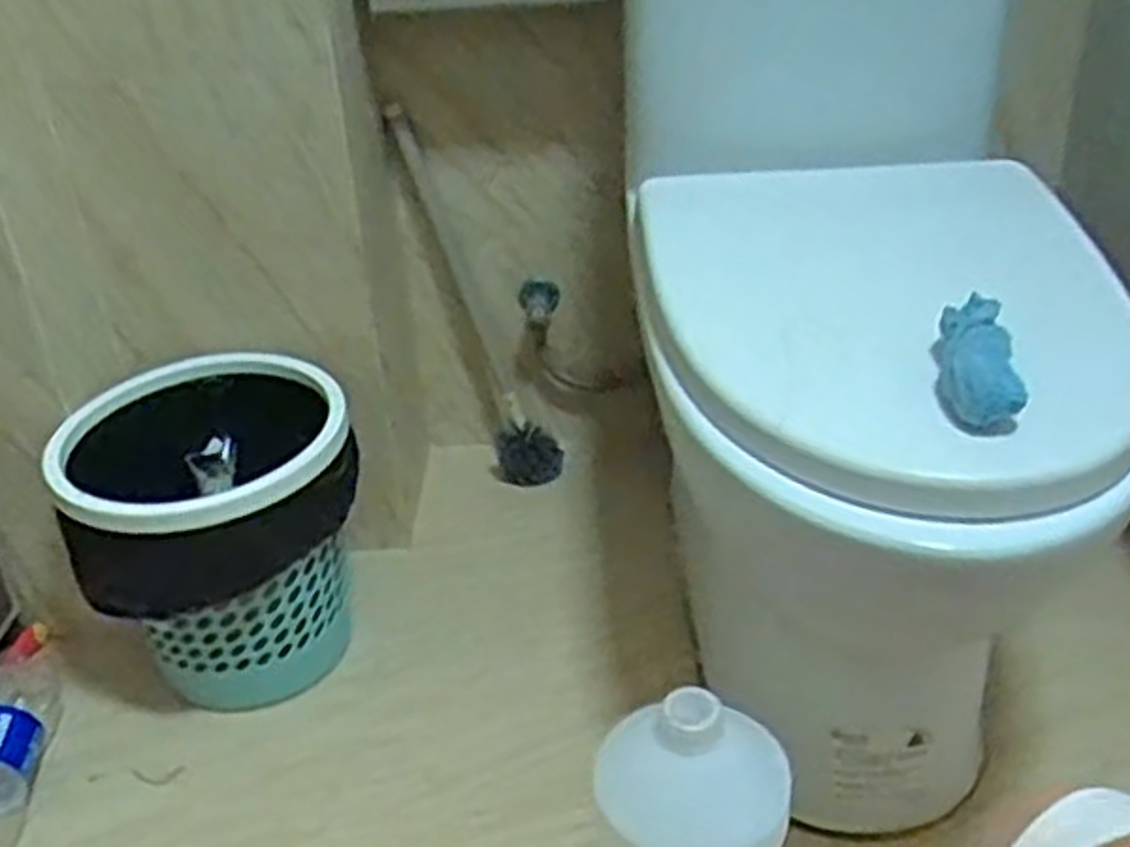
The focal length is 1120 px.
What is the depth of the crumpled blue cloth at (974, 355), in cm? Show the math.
Endpoints: (970, 294), (1010, 431)
Physical size ≈ 9.2 cm
Apparent size = √((1010 − 970)² + (431 − 294)²) = 143 px
Distance from the camera = focal length × physical size / apparent size = 1120 × 9.2 / 143 = 72.1 cm
